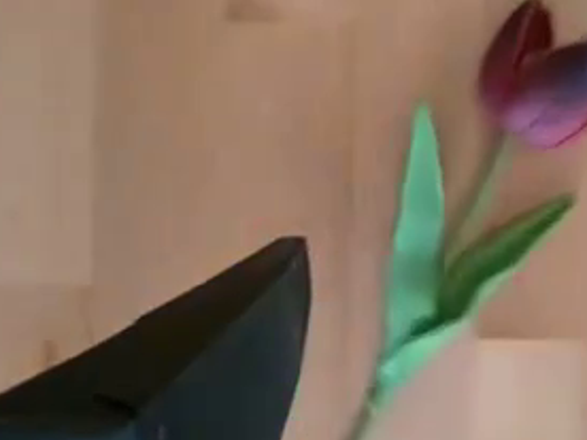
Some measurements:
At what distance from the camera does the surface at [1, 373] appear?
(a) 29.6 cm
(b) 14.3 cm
a
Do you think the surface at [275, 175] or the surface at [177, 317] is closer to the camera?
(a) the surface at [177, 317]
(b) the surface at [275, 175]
a
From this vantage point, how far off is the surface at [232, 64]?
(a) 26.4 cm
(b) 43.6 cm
a
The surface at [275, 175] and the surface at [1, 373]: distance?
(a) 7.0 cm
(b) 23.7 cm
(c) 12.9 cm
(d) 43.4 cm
c
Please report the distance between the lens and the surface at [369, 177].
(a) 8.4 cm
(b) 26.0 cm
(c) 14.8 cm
b
